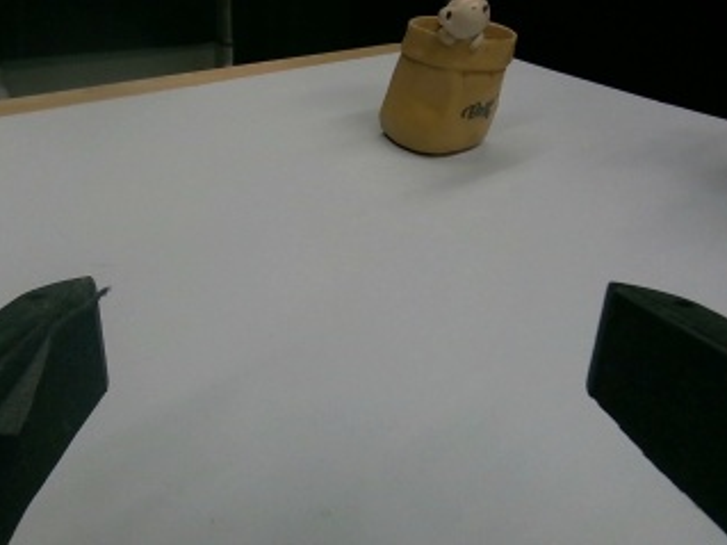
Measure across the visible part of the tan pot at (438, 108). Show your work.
Real size ~ 7.2 cm
Edge pixels: (425, 152), (460, 41)
Apparent size = sqrt((460 - 425)**2 + (152 - 41)**2) = 116 px
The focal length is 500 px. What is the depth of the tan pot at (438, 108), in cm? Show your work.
Distance from the camera = focal length * real size / apparent size = 500 * 7.2 / 116 = 31.0 cm
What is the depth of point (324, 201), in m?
0.290
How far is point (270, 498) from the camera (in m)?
0.147
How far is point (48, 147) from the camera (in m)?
0.323
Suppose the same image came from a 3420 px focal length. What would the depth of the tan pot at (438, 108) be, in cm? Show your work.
Distance from the camera = focal length * real size / apparent size = 3420 * 7.2 / 116 = 212.3 cm
